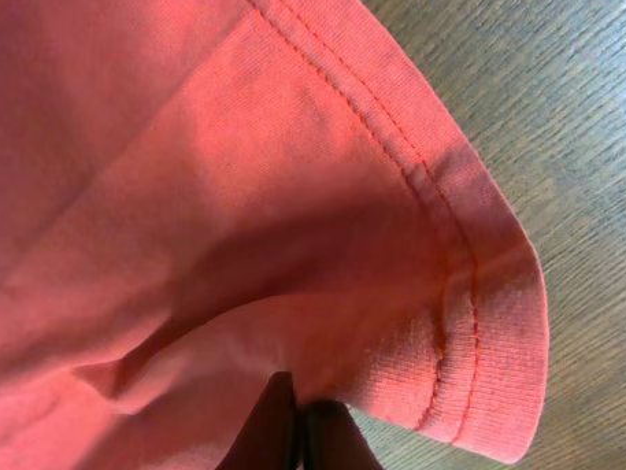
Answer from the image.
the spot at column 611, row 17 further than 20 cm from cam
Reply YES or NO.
NO
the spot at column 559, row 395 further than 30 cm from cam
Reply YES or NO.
NO
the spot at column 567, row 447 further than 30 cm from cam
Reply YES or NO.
NO
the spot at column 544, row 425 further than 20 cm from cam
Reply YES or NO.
NO
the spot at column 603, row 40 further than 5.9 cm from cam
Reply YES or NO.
YES
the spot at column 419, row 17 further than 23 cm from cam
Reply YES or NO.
NO
